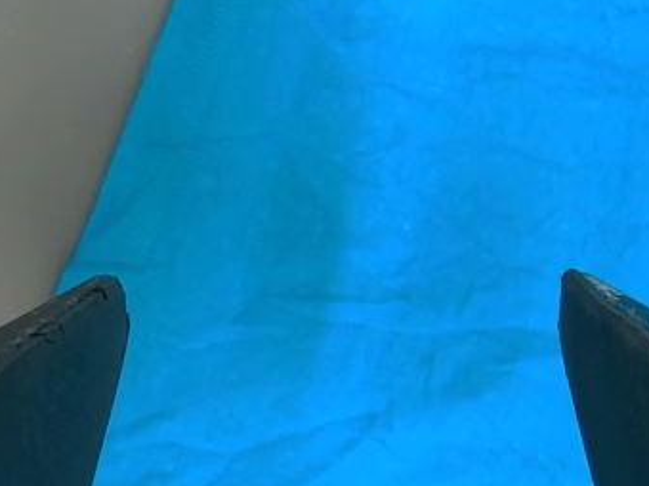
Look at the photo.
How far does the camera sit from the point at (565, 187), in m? 0.225 m
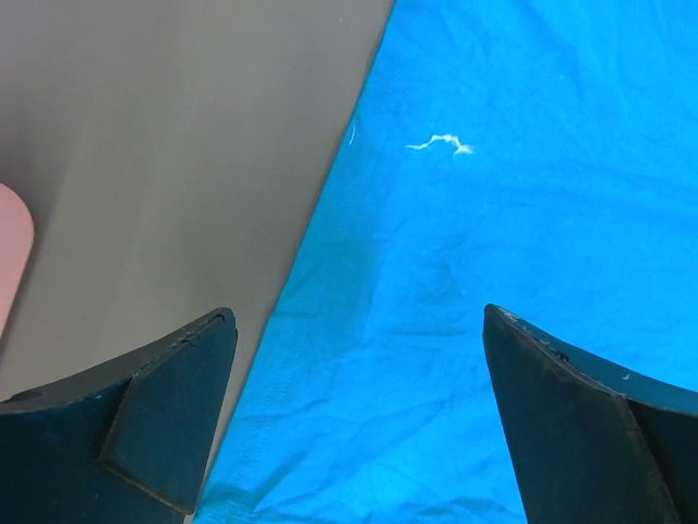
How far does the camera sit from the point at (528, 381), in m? 0.108 m
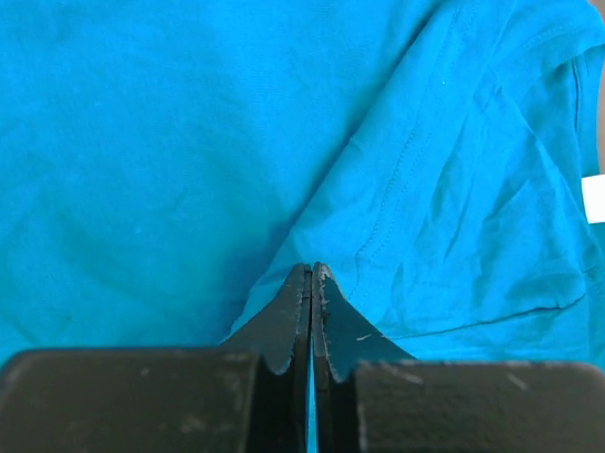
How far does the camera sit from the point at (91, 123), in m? 0.147 m
